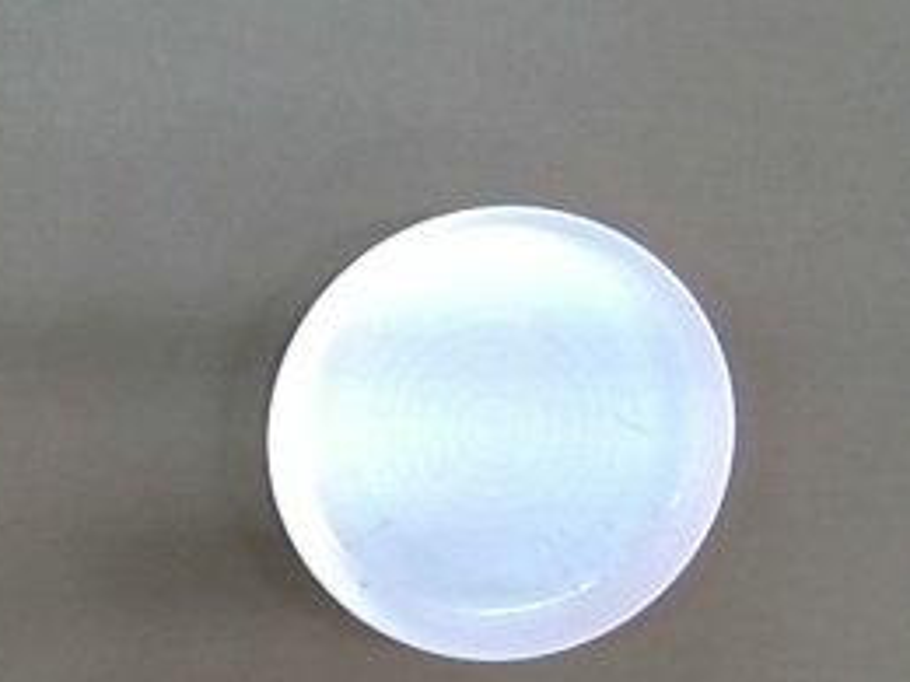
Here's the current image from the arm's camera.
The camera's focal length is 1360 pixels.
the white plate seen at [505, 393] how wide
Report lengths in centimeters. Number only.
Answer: 18.8
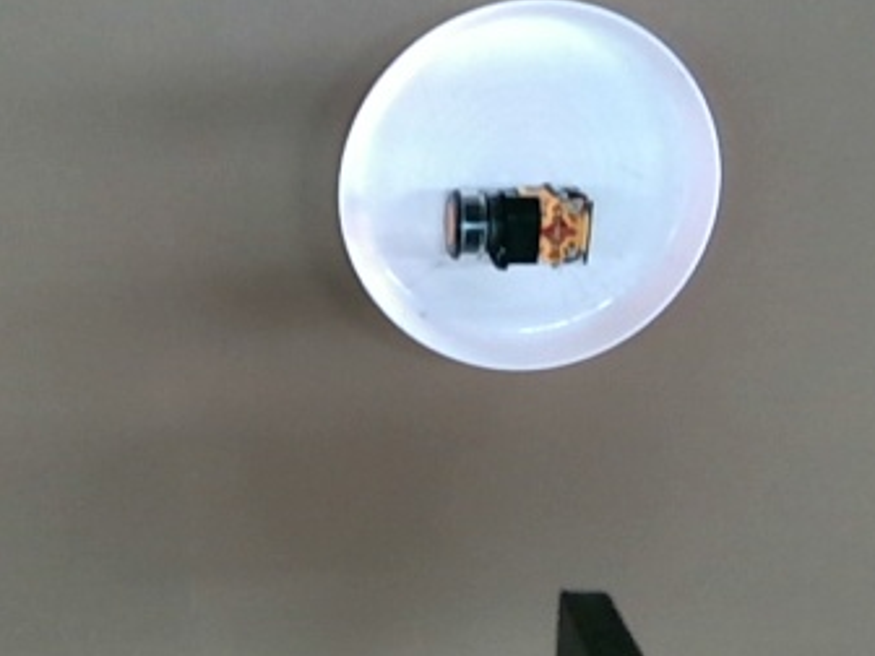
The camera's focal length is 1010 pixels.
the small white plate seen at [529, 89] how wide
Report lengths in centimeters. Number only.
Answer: 18.8
